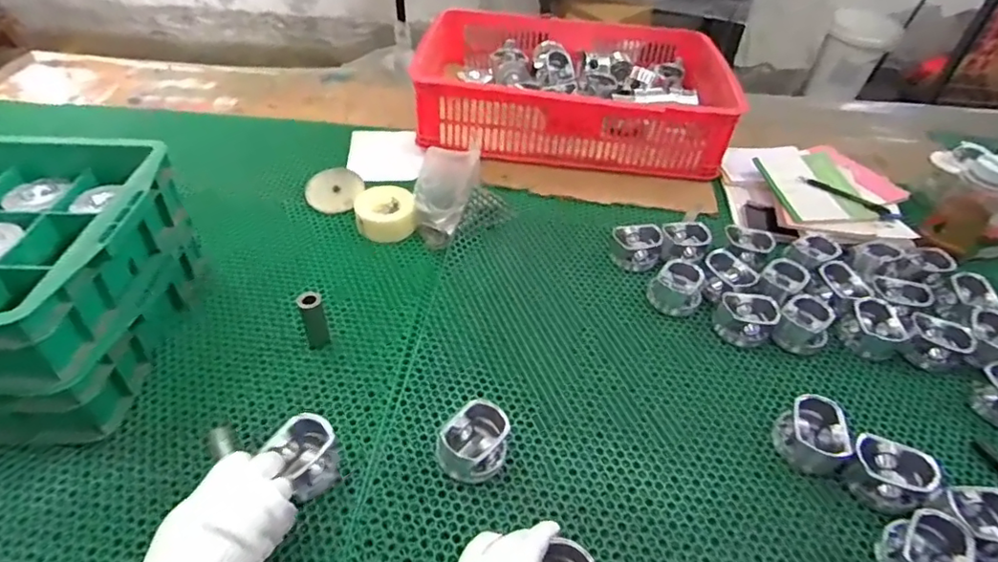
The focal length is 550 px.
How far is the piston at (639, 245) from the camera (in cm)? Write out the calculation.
Edge pixels: (609, 248), (662, 248)
Physical span ~ 8.3 cm
Span in the image = 662 - 609 = 53 px
Depth = focal length * physical span / span in the image = 550 * 8.3 / 53 = 86.1 cm
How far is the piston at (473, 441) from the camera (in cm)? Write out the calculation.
Edge pixels: (473, 400), (473, 483)
Physical span ~ 9.1 cm
Span in the image = 483 - 400 = 83 px
Depth = focal length * physical span / span in the image = 550 * 9.1 / 83 = 60.3 cm
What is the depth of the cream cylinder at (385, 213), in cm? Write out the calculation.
Edge pixels: (353, 213), (415, 213)
Physical span ~ 10.1 cm
Span in the image = 415 - 353 = 62 px
Depth = focal length * physical span / span in the image = 550 * 10.1 / 62 = 89.6 cm
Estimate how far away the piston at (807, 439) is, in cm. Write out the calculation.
Edge pixels: (771, 438), (851, 438)
Physical span ~ 9.1 cm
Span in the image = 851 - 771 = 80 px
Depth = focal length * physical span / span in the image = 550 * 9.1 / 80 = 62.6 cm
